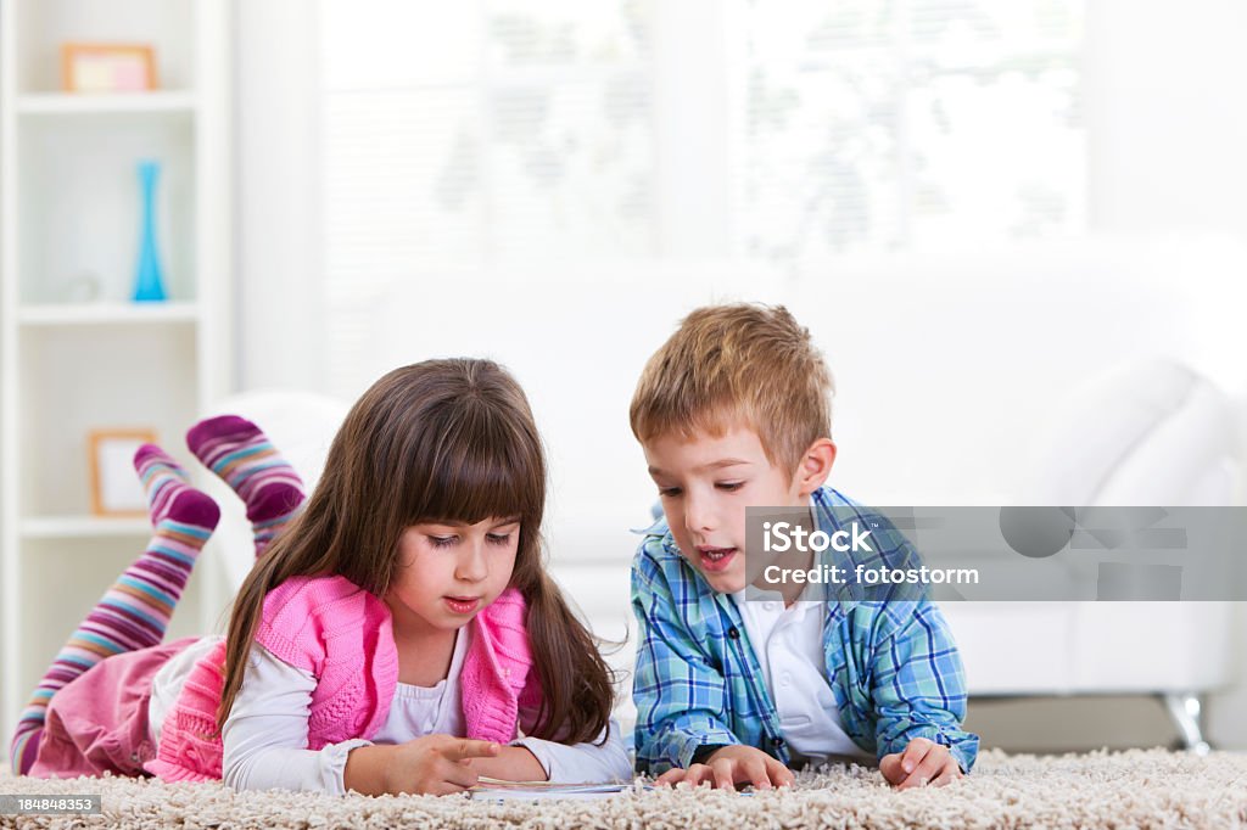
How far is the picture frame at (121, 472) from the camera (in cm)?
553.4
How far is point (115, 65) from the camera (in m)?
5.581
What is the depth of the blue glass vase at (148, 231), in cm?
553.9
